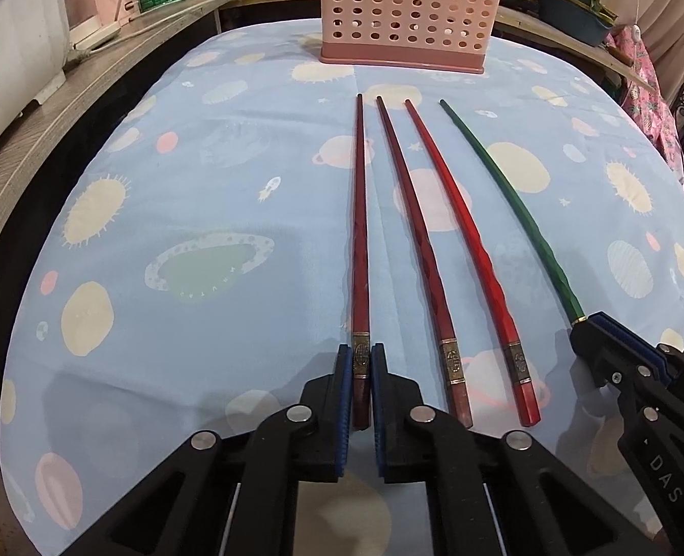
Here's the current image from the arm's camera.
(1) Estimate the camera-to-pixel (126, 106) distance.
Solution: 10.0 in
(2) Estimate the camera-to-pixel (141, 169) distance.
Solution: 7.5 in
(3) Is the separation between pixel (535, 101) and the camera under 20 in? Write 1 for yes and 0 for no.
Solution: 1
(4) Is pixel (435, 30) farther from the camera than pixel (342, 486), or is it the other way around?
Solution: Pixel (435, 30)
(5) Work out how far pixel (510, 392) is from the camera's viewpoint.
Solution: 4.6 in
